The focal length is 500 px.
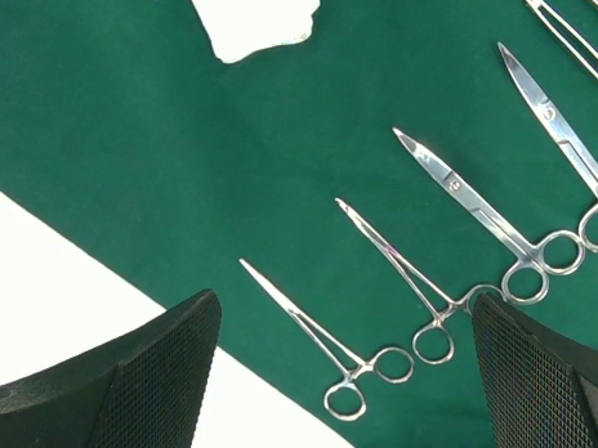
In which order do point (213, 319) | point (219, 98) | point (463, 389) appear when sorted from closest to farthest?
point (213, 319), point (219, 98), point (463, 389)

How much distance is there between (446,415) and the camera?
1.036 ft

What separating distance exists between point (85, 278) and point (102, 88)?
0.107 m

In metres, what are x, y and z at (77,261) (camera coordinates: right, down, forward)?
(-0.122, 0.021, 0.291)

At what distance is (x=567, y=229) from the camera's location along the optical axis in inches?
10.83

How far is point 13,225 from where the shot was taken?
286 mm

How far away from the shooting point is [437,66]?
0.825 feet

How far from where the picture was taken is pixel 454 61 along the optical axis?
0.821 ft

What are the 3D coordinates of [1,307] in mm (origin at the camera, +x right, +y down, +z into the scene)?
(-169, 48, 302)

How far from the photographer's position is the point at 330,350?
0.303 meters

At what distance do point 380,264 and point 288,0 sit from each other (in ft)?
0.478

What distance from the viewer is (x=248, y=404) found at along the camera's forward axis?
31.8cm

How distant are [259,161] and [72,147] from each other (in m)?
0.095

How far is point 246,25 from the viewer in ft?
0.792

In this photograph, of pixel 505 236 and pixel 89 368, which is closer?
pixel 89 368

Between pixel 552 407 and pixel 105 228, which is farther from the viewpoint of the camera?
pixel 105 228

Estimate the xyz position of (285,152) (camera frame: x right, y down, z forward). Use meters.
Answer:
(-0.007, -0.037, 0.267)

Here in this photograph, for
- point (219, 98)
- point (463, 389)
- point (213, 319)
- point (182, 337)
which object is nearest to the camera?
point (182, 337)

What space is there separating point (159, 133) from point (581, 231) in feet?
0.784

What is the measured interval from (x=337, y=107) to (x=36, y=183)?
16.2cm

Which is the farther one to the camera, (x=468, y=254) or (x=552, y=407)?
(x=468, y=254)

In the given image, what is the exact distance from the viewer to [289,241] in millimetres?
283

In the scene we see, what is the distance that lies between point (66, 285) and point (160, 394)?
216 mm
